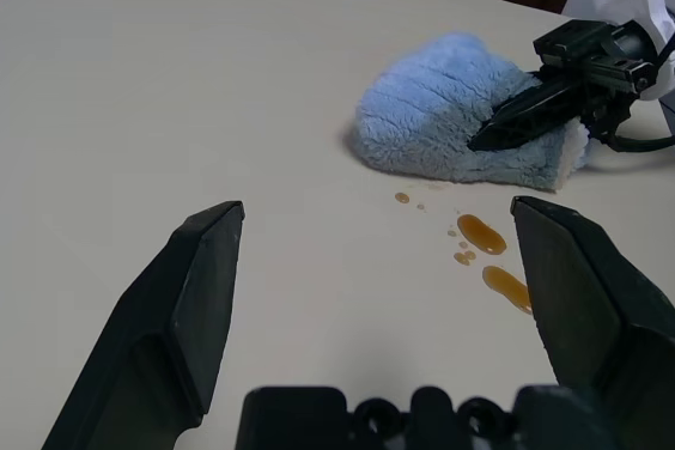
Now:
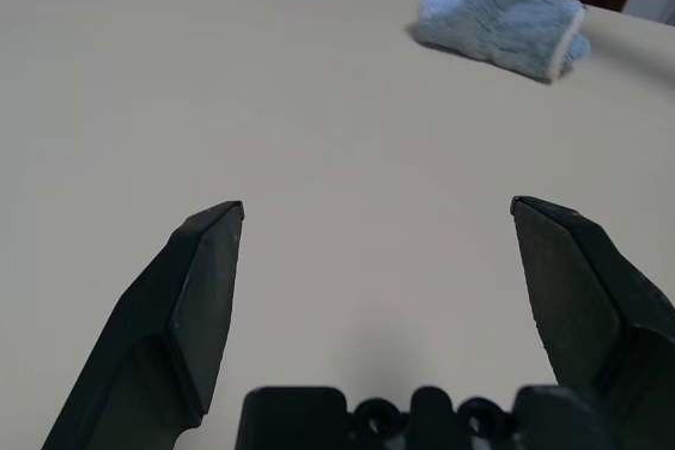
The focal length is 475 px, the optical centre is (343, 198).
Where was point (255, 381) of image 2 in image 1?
hidden
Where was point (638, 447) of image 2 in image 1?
on the gripper
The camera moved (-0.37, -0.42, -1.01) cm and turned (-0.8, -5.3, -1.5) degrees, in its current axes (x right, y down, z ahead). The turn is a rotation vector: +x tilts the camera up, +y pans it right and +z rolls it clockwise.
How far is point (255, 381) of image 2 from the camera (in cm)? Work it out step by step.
In image 1: hidden, so can't triangulate
Depth ≈ 17.8 cm
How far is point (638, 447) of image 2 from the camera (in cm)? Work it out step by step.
In image 1: it moves with the camera, so can't triangulate
Depth ≈ 7.6 cm
